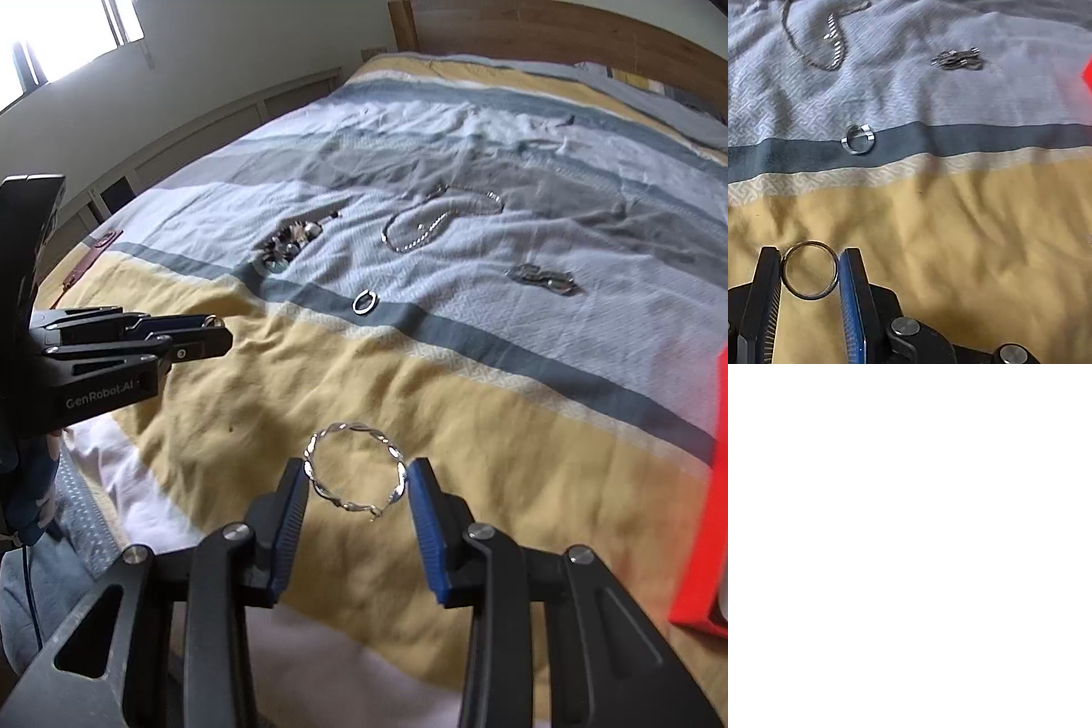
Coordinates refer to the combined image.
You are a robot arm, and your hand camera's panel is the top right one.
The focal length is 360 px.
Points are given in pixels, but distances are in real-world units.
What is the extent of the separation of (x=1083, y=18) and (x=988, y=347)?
1.803 feet

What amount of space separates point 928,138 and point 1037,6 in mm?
372

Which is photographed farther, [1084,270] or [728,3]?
[728,3]

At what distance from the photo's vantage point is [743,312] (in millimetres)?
80

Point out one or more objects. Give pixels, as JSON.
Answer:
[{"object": "plain metal ring", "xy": [810, 270]}]

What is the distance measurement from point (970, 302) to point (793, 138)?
13.8 cm

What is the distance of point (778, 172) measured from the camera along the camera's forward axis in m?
0.189

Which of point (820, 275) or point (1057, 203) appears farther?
point (1057, 203)

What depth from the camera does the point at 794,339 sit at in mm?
141

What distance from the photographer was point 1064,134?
0.296 metres

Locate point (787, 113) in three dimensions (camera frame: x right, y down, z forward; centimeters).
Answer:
(-7.7, -4.4, 21.3)

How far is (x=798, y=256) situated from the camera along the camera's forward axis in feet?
0.542

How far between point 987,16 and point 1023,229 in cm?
27.7

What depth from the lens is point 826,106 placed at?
225 mm

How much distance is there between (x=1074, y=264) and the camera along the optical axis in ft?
0.687

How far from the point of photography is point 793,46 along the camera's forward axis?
24.8cm

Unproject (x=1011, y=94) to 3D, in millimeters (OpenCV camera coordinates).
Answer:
(93, -74, 301)

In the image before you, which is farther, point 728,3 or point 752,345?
point 728,3
